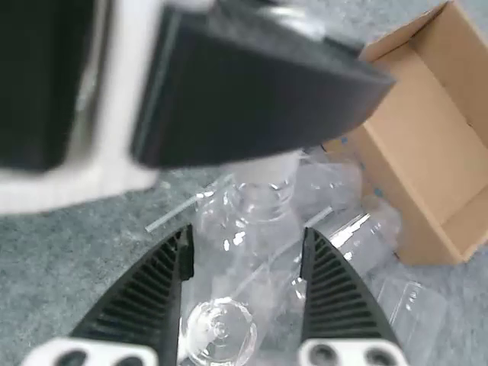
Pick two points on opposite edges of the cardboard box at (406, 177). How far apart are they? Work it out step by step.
Actual span ~ 19.0 cm
Edges: (406, 25), (406, 262)
Span in the image = 262 - 25 = 237 px
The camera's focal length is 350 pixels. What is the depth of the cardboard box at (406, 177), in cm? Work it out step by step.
Distance = focal length * actual span / span in the image = 350 * 19.0 / 237 = 28.1 cm
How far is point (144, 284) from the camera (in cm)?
9.9
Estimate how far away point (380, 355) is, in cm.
7.4
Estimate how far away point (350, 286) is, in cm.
9.7
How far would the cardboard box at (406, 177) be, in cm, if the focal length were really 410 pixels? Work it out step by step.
Distance = focal length * actual span / span in the image = 410 * 19.0 / 237 = 32.9 cm
